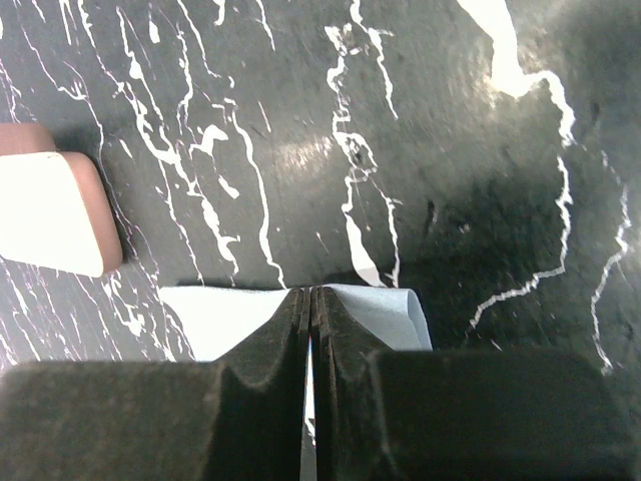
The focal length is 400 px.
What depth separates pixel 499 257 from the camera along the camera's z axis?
11.3 cm

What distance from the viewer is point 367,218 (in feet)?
0.434

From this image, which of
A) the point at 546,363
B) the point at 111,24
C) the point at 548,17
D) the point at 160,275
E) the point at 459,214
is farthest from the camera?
the point at 160,275

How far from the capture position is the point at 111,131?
7.68 inches

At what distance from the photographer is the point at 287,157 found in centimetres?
14.1

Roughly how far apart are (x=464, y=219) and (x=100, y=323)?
0.266 m

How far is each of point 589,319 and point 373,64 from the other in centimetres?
9.3

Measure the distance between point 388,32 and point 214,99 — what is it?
0.240 feet

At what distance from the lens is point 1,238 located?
29.1 cm

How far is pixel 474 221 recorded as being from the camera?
0.371 feet

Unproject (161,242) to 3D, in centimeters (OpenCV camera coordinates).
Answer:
(-8.2, -0.1, 20.3)

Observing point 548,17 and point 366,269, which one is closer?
point 548,17

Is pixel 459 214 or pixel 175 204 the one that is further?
pixel 175 204

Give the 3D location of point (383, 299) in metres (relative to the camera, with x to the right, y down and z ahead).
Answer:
(0.021, 0.018, 0.133)

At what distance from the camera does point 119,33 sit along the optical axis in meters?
0.168

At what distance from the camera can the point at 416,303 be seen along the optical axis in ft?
0.428

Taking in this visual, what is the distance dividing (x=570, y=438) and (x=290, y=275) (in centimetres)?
13.2

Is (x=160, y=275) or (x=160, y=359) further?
(x=160, y=359)

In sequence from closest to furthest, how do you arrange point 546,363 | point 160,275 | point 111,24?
point 546,363 < point 111,24 < point 160,275

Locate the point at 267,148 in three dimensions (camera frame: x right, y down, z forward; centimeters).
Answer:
(-2.0, -3.5, 14.5)

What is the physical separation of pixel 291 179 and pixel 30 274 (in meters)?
0.298

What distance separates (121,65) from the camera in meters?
0.174
